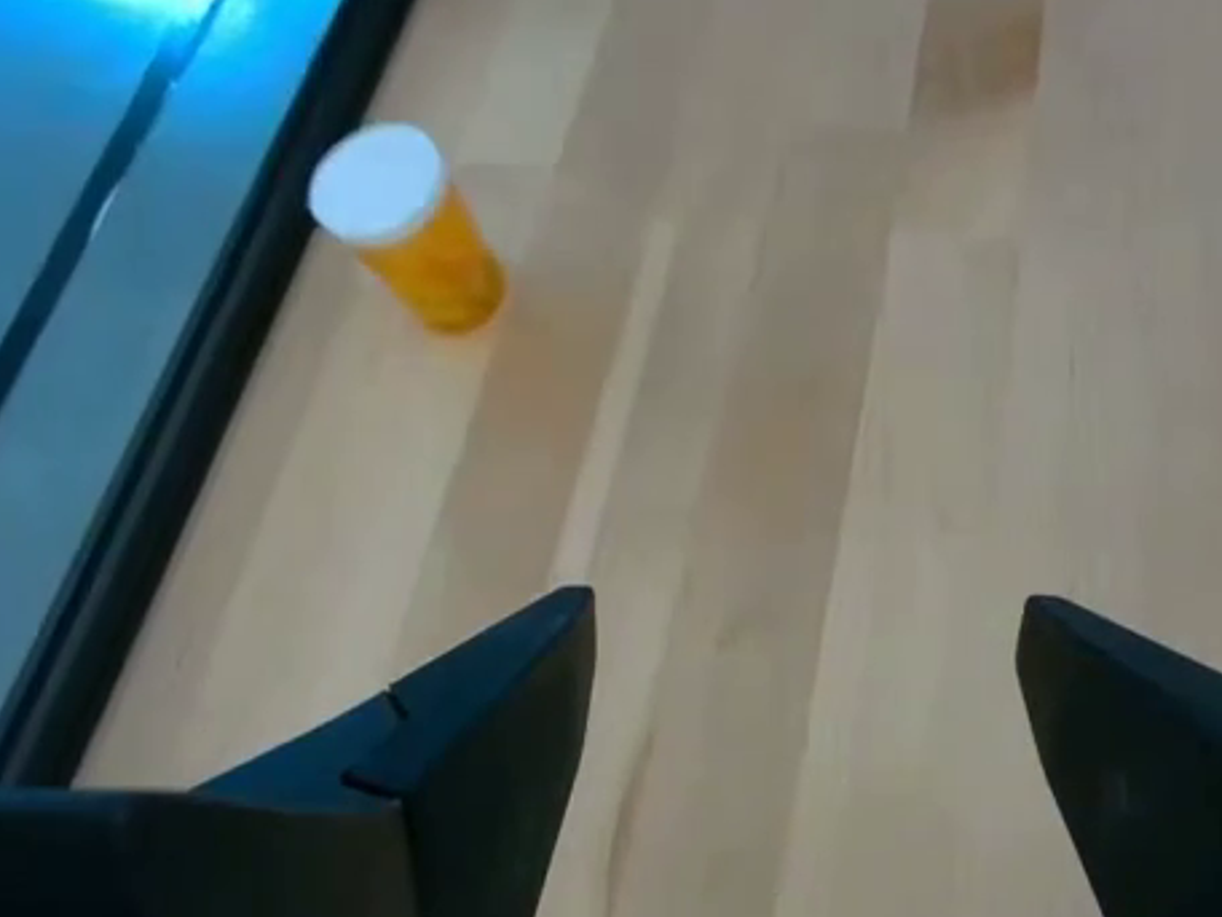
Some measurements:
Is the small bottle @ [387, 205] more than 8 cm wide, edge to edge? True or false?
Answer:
false
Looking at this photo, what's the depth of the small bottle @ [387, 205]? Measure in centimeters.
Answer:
Somewhere near 27.9 cm.
